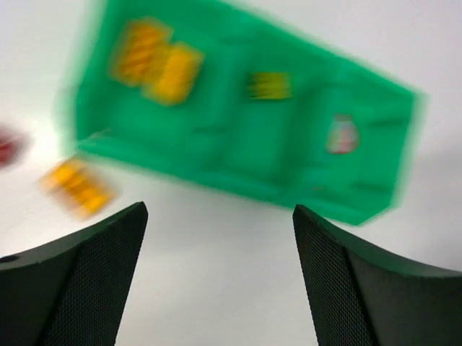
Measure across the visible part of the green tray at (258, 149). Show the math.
Real span ≈ 17.7 cm
Edge pixels: (222, 189), (268, 23)
Apparent span = √((268 - 222)² + (189 - 23)²) = 172 px
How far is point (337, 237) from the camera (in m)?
0.098
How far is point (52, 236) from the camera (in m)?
0.299
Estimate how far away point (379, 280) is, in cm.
6.5
